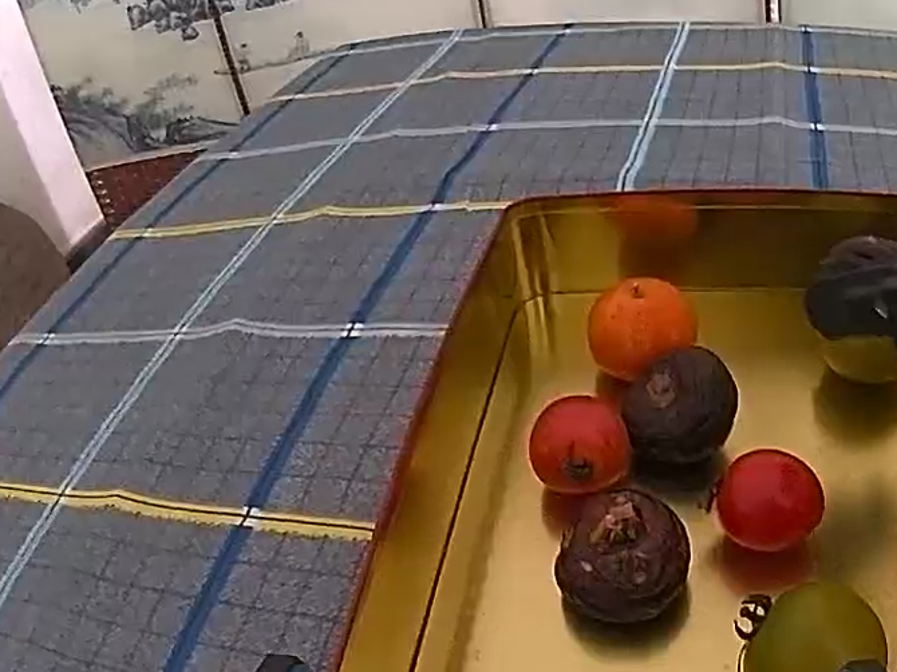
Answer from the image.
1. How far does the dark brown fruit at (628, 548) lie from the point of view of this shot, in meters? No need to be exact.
~0.22 m.
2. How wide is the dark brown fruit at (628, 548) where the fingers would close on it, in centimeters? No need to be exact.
~4 cm.
